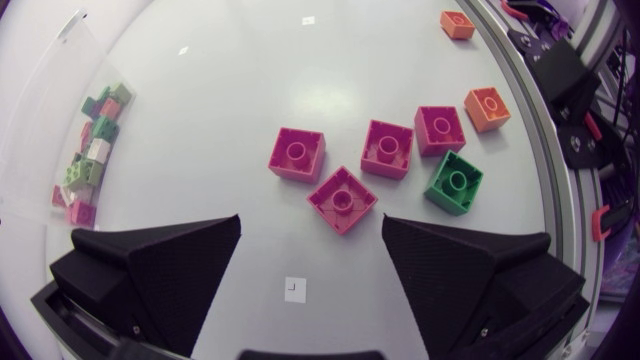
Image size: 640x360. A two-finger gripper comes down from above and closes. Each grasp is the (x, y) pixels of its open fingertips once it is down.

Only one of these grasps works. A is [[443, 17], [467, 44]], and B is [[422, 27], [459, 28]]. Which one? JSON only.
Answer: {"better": "A", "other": "finger_hits_object"}

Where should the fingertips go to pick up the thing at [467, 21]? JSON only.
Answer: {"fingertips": [[425, 17], [485, 43]]}

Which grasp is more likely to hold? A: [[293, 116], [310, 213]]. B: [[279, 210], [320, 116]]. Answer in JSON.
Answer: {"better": "B", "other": "blocked"}

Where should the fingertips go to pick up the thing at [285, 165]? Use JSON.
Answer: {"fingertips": [[256, 200], [344, 122]]}

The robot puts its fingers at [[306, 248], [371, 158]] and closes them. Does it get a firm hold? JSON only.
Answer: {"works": false, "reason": "blocked"}

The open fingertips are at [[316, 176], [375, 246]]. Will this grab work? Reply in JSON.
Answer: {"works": false, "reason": "blocked"}

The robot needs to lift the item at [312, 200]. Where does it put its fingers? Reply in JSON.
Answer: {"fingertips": [[297, 214], [389, 192]]}

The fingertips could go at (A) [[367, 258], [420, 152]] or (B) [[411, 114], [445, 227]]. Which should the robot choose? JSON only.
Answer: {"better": "B", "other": "finger_hits_object"}

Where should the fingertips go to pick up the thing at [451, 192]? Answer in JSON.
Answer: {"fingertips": [[408, 114], [474, 209]]}

